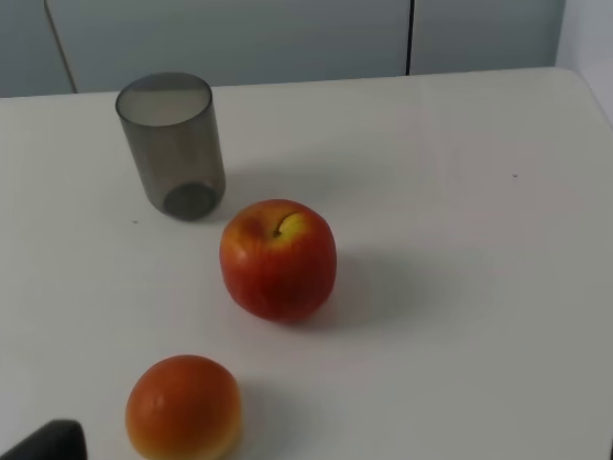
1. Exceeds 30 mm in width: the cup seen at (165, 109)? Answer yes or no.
Yes
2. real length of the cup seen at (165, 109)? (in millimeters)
110 mm
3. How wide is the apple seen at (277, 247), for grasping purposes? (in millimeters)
75 mm
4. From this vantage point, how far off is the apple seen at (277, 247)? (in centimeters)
41.3 cm
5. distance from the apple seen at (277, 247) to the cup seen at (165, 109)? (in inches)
6.7 in
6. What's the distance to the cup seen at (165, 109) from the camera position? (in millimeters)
507 mm
